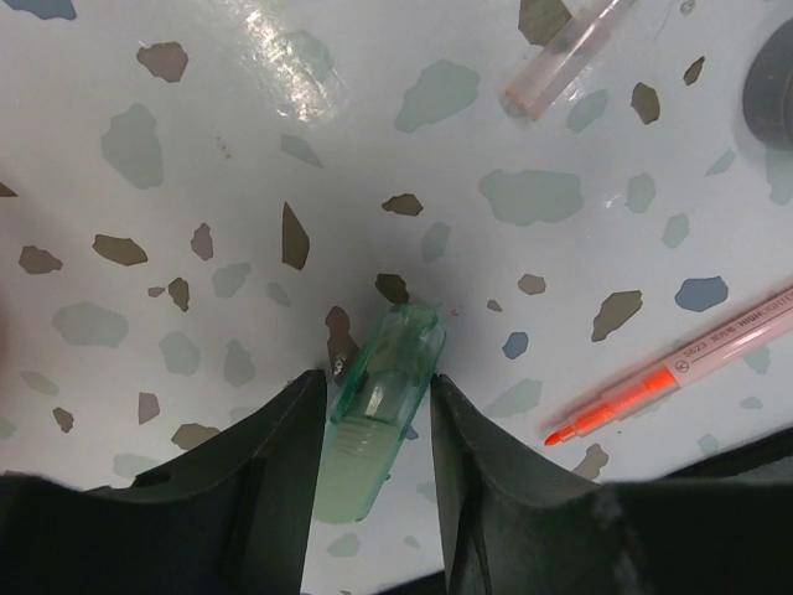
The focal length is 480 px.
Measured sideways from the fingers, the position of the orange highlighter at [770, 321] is 12cm right.
